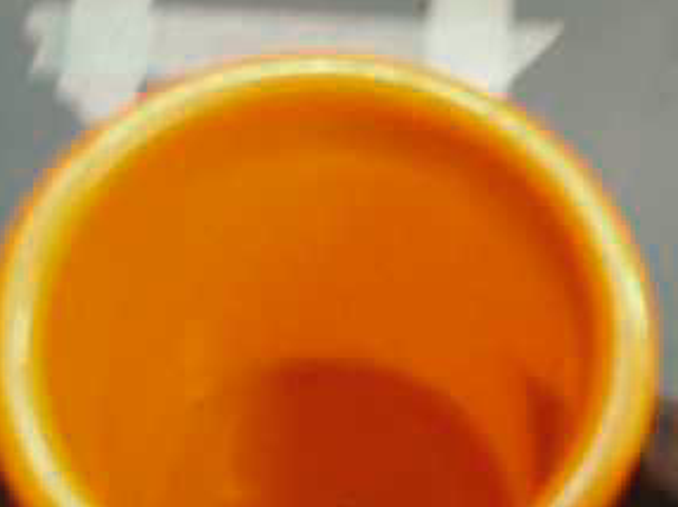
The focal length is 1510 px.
dist the spot at pixel (553, 164) to the spot at pixel (416, 482) (cm) = 5
the spot at pixel (553, 164) depth value (cm) = 13
depth to the spot at pixel (416, 482) (cm) = 16
sensor-to-spot at pixel (238, 287) distance (cm) = 15
the spot at pixel (416, 126) depth value (cm) = 14
Euclidean distance the spot at pixel (676, 148) to the spot at pixel (238, 287) (cm) = 7
